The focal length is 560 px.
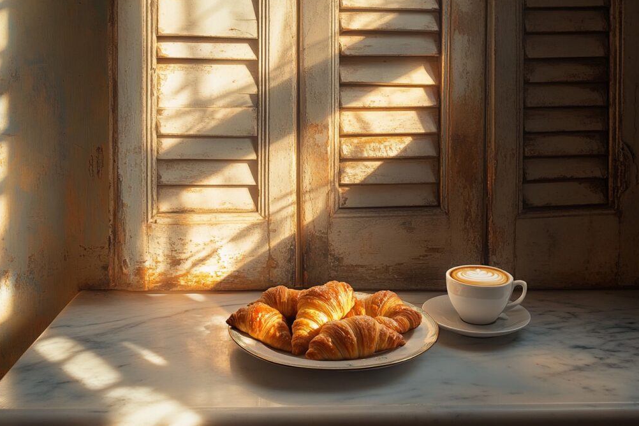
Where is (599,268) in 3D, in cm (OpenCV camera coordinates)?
(67, 13, 134)

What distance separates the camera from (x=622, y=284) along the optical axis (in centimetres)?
135

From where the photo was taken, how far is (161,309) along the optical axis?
1205mm

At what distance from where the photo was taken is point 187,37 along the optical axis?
4.17 feet

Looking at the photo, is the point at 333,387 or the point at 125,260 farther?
the point at 125,260

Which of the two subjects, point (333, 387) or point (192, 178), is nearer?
point (333, 387)

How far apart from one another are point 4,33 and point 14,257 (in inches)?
16.9

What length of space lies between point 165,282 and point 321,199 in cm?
41

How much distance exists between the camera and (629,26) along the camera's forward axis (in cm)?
128

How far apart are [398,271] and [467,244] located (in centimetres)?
18

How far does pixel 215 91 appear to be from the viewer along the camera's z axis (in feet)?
4.20

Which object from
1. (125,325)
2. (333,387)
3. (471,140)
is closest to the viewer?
(333,387)

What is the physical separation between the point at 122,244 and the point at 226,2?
0.60 m

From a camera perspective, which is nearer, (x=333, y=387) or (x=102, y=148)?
(x=333, y=387)

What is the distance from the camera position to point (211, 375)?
91 cm

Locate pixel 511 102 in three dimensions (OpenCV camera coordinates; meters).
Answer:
(0.45, -0.26, 1.30)

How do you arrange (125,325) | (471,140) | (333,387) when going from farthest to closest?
(471,140) > (125,325) > (333,387)

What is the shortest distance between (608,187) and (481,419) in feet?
2.53

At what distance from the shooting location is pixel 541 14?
1.29 m

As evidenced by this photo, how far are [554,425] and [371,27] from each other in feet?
2.94

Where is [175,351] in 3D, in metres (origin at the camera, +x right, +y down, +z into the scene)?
(-0.26, 0.25, 1.00)

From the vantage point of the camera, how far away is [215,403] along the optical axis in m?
0.82

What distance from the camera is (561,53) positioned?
51.0 inches
